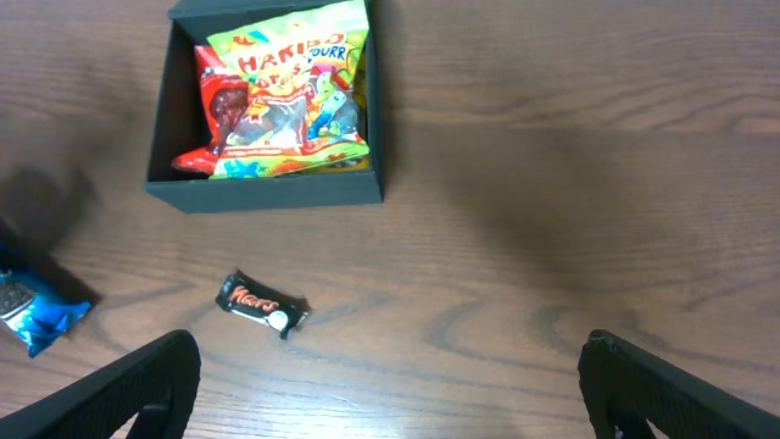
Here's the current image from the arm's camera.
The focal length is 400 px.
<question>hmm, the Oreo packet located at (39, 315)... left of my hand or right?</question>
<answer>left</answer>
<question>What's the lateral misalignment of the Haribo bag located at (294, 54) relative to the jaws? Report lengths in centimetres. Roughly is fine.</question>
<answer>8 cm left</answer>
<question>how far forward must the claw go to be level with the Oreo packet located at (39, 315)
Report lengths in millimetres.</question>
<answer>204 mm</answer>
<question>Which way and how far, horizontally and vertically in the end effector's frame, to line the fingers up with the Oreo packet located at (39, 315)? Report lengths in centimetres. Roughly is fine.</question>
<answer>31 cm left; 15 cm down</answer>
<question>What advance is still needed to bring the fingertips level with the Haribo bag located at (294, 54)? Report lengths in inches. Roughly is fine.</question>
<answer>12 in</answer>
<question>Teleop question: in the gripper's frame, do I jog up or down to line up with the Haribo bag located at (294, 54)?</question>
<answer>up</answer>
